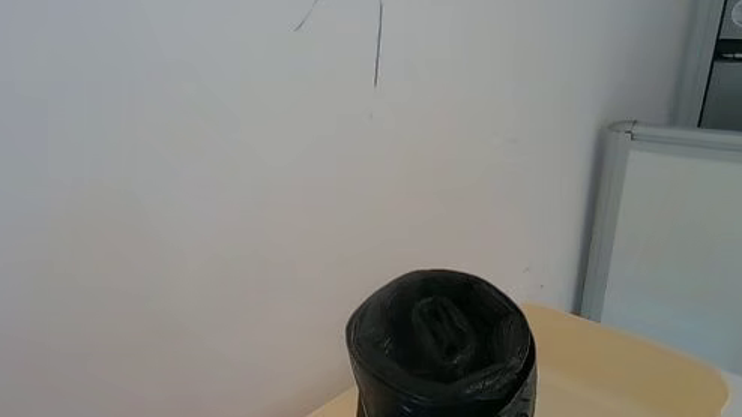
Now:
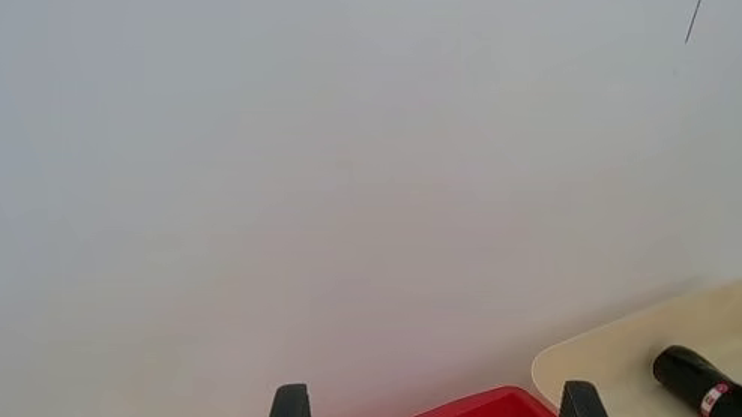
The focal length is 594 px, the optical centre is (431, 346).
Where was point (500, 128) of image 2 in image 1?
[168, 201]
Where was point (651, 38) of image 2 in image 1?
[332, 87]
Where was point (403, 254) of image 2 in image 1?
[71, 361]
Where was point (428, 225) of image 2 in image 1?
[98, 323]
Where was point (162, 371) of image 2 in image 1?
out of view
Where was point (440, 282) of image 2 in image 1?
[136, 381]
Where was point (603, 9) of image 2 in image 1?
[265, 62]
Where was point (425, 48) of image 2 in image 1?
[28, 123]
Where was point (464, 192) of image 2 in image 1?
[139, 278]
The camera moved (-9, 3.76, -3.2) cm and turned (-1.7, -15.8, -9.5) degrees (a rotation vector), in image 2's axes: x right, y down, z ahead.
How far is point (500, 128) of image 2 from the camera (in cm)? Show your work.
Same point in image 1: (168, 201)
Lens distortion: small
Without the rotation = (168, 201) rotated by (1.7, 15.8, 9.5) degrees = (371, 167)
Shift in x = 371 - 500 = -129 px
Pixels from centre = 371 - 431 = -60 px
Depth = (focal length · move right - pixels from centre · move ahead) / shift = (594 · (-9) - (-60) · (-3.2)) / (-129) = (-5346 - 192) / (-129) = -5538 / (-129) = 42.9 cm
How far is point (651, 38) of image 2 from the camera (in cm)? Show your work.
Same point in image 1: (332, 87)
Lens distortion: small
Without the rotation = (332, 87) rotated by (1.7, 15.8, 9.5) degrees = (542, 66)
Shift in x = 542 - 651 = -109 px
Pixels from centre = 542 - 431 = 111 px
Depth = (focal length · move right - pixels from centre · move ahead) / shift = (594 · (-9) - 111 · (-3.2)) / (-109) = (-5346 - (-355.2)) / (-109) = -4990.8 / (-109) = 45.8 cm
